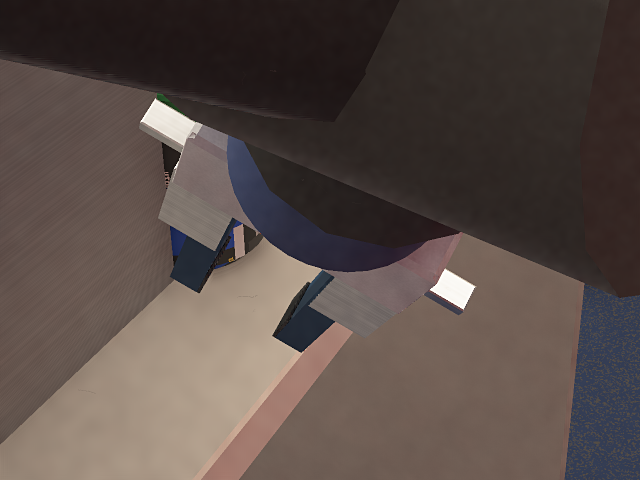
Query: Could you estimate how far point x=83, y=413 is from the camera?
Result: ~23.5 inches
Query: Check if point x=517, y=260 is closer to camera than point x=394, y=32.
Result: No
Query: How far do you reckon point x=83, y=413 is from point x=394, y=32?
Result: ~16.8 inches
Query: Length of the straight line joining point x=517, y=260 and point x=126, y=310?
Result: ~21.8 inches
